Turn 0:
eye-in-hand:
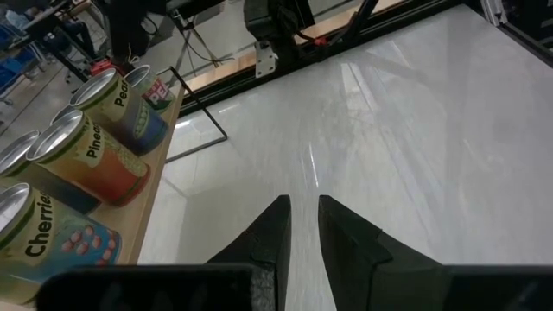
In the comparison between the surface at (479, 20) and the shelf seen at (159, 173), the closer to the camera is the shelf seen at (159, 173).
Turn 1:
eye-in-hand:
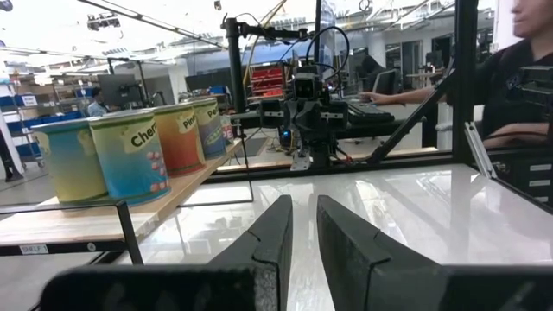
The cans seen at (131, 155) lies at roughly 0.291 metres from the camera.
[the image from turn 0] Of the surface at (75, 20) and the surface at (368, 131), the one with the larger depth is the surface at (75, 20).
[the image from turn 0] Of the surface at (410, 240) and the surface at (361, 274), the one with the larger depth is the surface at (410, 240).
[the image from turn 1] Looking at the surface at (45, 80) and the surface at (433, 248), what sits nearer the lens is the surface at (433, 248).
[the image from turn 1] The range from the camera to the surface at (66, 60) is 4.573 metres.
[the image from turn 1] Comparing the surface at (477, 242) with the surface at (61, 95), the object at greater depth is the surface at (61, 95).
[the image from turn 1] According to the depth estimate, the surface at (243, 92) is 1.215 metres from the camera.
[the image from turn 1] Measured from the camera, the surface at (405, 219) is 0.484 metres away.
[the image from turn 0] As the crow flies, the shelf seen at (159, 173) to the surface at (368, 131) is 0.309 metres.
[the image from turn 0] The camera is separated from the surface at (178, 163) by 0.592 metres.
